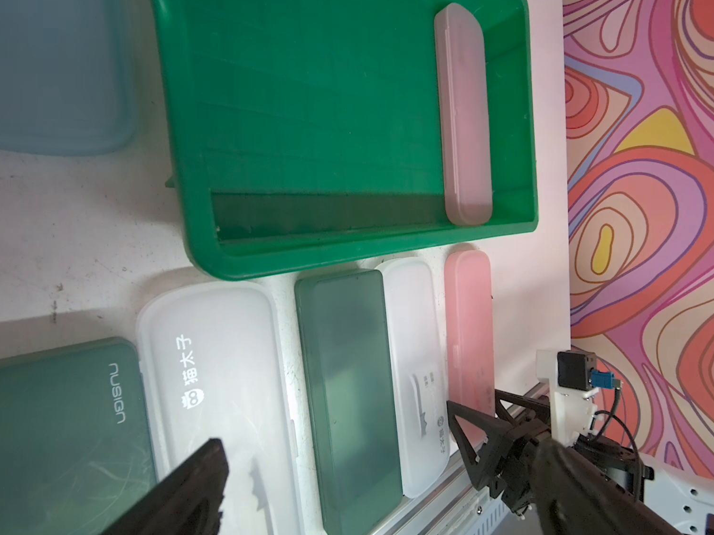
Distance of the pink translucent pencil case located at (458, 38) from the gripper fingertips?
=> approx. 38 centimeters
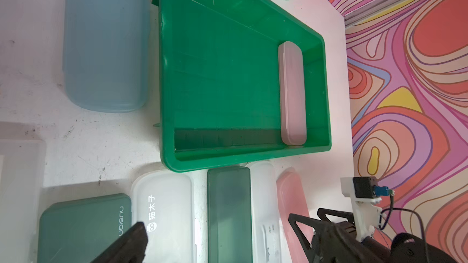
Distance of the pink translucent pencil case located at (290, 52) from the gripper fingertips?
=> approx. 39 centimeters
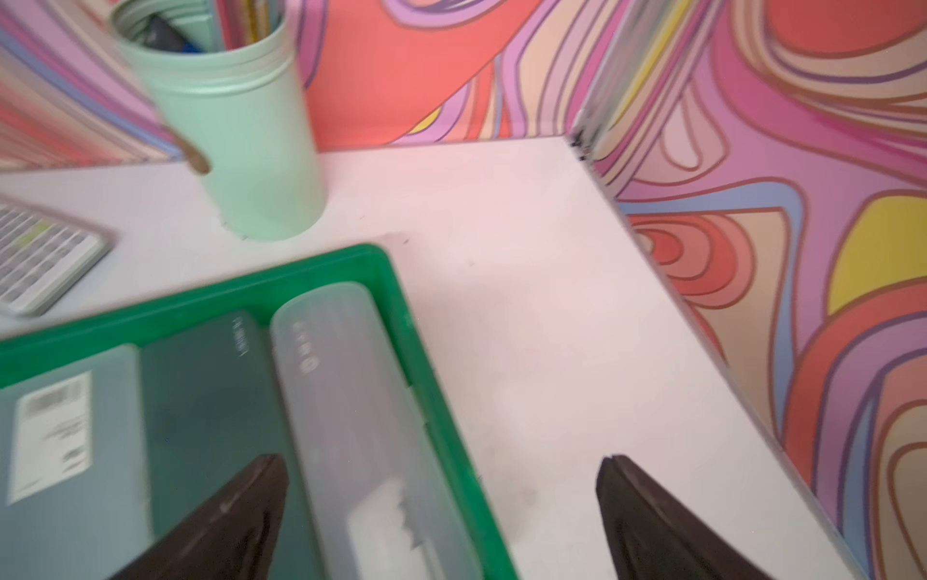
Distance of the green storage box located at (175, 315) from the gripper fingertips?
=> approx. 25 centimeters
